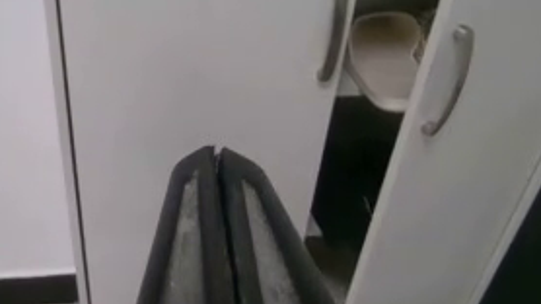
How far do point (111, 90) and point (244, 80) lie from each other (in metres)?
0.132

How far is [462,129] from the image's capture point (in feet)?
2.278

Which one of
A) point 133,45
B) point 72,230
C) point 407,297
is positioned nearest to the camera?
point 133,45

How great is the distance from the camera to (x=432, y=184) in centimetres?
72.1

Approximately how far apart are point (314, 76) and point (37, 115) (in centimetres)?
49.6

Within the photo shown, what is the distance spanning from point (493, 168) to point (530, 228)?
1.370 ft

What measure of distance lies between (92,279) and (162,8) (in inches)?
14.06

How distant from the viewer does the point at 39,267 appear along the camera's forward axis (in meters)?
1.143

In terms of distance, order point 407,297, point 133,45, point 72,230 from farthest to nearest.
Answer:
1. point 407,297
2. point 72,230
3. point 133,45

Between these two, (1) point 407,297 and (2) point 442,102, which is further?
(1) point 407,297

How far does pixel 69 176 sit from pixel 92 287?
0.608 feet

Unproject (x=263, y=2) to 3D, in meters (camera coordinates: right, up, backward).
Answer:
(-0.010, 0.137, -0.606)

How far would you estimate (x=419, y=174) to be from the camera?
701 millimetres

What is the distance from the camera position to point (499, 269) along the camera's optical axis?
1237 mm

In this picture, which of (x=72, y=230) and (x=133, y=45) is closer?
(x=133, y=45)

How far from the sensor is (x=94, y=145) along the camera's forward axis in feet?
2.116

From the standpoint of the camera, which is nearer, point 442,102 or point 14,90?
point 442,102

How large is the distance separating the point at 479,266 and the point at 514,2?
1.460 ft

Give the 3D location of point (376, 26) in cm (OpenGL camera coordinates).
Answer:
(12.7, 15.6, -84.6)

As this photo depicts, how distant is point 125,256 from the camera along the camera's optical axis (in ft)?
2.475

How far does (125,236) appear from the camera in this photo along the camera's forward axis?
734mm

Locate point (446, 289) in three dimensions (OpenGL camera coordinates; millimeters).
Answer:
(240, -193, -932)

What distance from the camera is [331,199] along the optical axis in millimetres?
955
